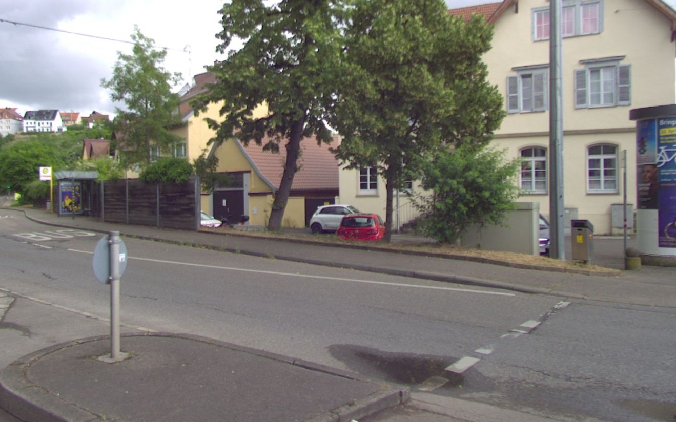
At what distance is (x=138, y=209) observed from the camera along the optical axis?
2174 centimetres

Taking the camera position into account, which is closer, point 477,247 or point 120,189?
point 477,247

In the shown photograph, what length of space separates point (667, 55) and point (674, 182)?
11063mm

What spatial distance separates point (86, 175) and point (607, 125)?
2701 centimetres

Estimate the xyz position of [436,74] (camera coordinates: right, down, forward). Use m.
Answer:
(2.42, -3.30, 12.95)

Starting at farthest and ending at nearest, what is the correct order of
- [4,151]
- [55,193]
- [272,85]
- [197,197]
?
[4,151] → [55,193] → [197,197] → [272,85]

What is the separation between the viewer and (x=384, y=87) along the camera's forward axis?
1299 cm

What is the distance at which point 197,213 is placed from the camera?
1839cm

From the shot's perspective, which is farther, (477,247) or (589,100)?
(589,100)

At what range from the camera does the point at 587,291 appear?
337 inches

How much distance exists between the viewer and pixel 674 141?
1432cm

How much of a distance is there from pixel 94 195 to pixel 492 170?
25.8 m

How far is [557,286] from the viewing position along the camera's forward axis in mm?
8755

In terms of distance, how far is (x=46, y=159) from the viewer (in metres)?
53.8

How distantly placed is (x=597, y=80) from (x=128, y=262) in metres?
21.2

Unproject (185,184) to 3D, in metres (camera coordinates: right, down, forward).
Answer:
(-5.81, -0.98, 18.89)

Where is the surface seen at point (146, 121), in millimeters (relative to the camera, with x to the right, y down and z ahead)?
(-8076, -3661, 20698)

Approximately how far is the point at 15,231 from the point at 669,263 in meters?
24.7

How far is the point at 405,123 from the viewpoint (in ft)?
41.2

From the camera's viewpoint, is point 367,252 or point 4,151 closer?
point 367,252

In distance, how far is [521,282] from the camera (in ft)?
29.4

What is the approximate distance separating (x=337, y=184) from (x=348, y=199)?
24.7 ft

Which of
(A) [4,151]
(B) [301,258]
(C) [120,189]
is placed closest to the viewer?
(B) [301,258]
